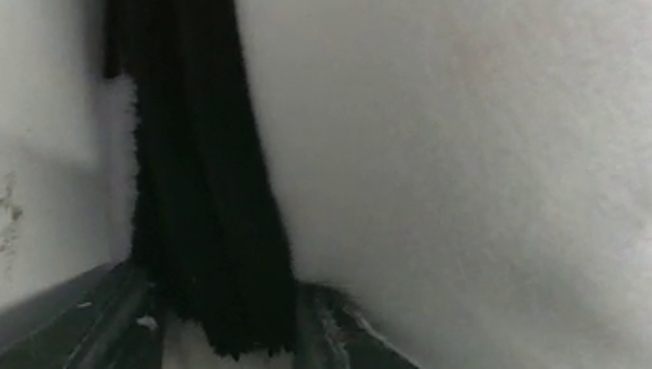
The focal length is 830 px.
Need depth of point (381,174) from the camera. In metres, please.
Somewhere near 0.11 m.
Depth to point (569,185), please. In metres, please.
Point (569,185) sits about 0.10 m away.
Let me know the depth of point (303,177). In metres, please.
Close to 0.11 m.
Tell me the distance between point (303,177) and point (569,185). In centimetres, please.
roughly 4 cm
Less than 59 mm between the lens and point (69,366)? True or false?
False.
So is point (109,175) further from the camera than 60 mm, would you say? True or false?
True.
